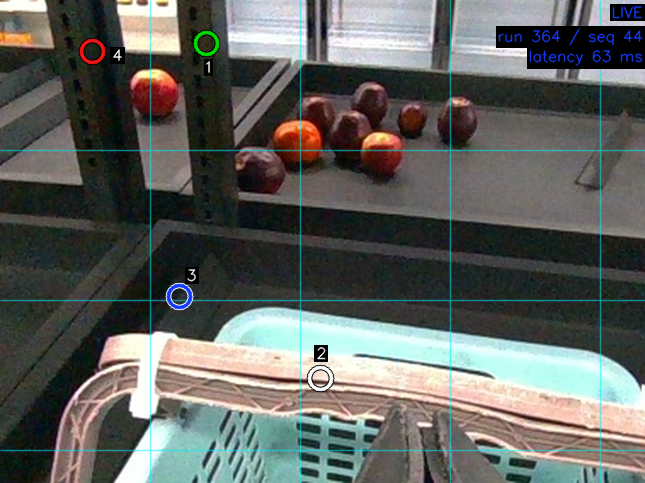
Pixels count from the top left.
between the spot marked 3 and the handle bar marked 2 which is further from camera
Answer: The spot marked 3.
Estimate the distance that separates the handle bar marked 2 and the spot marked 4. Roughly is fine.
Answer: 672 millimeters.
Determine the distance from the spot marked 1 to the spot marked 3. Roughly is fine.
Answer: 303 millimeters.
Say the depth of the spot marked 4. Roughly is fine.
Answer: 825 millimeters.
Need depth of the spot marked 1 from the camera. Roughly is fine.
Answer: 790 millimeters.
